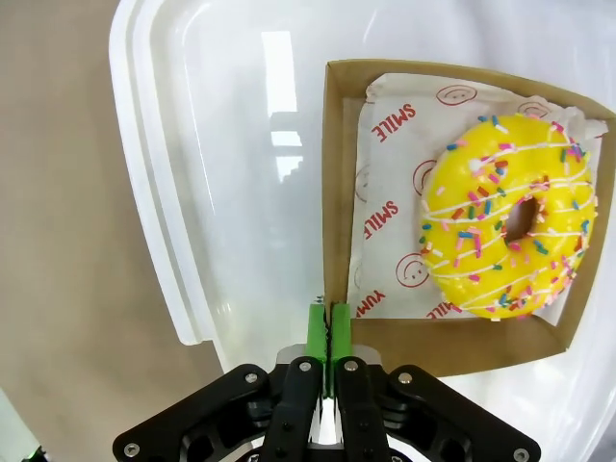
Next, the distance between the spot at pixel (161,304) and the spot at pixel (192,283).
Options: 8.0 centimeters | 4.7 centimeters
4.7 centimeters
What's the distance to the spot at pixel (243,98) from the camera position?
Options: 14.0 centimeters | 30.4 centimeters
14.0 centimeters
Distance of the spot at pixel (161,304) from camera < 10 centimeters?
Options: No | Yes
No
